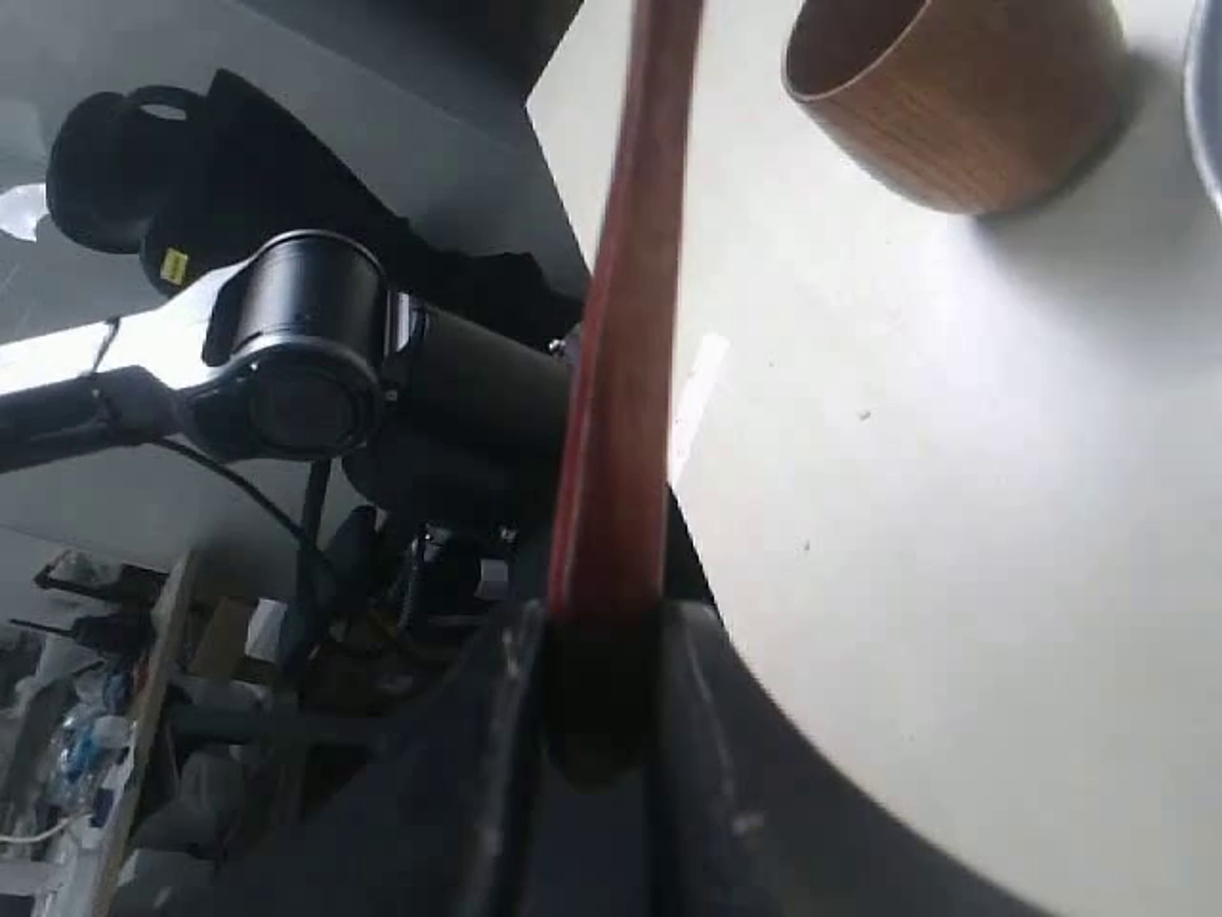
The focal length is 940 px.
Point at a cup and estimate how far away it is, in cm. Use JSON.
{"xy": [969, 104], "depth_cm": 24.4}
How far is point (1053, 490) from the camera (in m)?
0.244
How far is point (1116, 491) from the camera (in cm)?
22.9
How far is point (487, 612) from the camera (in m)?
0.500
